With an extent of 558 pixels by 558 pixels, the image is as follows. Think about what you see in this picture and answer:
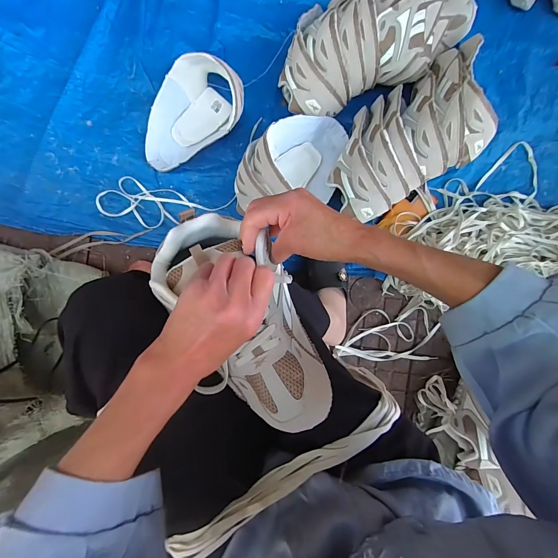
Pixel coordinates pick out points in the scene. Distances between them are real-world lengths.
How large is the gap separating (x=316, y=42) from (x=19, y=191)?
0.67 meters

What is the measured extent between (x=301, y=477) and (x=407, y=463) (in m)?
0.11

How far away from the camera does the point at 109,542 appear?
0.722ft

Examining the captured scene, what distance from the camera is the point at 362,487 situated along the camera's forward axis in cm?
31.9

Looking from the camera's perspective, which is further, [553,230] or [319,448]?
[553,230]

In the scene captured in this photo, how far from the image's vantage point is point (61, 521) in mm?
198

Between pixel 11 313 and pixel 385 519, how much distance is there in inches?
27.51

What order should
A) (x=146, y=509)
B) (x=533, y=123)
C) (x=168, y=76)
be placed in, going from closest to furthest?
(x=146, y=509)
(x=168, y=76)
(x=533, y=123)

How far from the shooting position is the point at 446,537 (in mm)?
208

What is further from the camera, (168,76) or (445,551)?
(168,76)

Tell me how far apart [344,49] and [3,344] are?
83.8cm

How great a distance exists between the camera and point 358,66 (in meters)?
0.59

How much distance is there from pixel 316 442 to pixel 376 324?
42.4cm

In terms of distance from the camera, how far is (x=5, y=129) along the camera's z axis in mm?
672

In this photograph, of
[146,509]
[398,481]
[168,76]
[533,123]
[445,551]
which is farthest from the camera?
[533,123]

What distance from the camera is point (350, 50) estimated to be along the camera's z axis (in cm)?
57.1

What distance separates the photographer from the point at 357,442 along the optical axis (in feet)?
1.08

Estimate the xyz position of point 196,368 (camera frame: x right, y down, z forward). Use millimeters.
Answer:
(-64, 69, 246)

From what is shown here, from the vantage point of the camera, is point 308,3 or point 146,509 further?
point 308,3

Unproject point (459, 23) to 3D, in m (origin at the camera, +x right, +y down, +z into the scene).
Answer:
(0.369, -0.523, 0.646)

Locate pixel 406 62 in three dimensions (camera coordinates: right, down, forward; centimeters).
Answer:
(24.2, -41.1, 60.1)

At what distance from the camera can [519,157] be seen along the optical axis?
70.8 centimetres

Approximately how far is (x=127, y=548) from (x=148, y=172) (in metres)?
0.66
